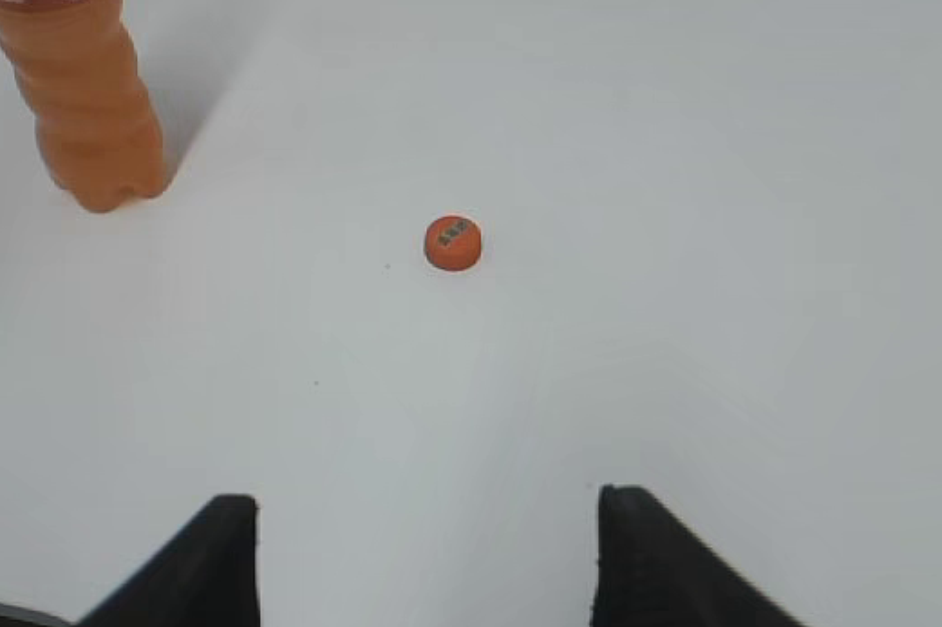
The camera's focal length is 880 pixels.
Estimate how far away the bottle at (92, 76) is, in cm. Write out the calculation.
Physical size ~ 5.2 cm
Opposite edges: (26, 97), (137, 62)
Size in pixels = sqrt((137 - 26)**2 + (97 - 62)**2) = 116 px
Depth = focal length * physical size / size in pixels = 880 * 5.2 / 116 = 39.4 cm
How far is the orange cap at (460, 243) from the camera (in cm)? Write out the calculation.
Physical size ~ 2.8 cm
Opposite edges: (425, 243), (481, 243)
Size in pixels = 481 - 425 = 56 px
Depth = focal length * physical size / size in pixels = 880 * 2.8 / 56 = 44.0 cm
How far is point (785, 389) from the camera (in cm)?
40.7
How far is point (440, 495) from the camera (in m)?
0.367
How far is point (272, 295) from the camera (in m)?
0.429
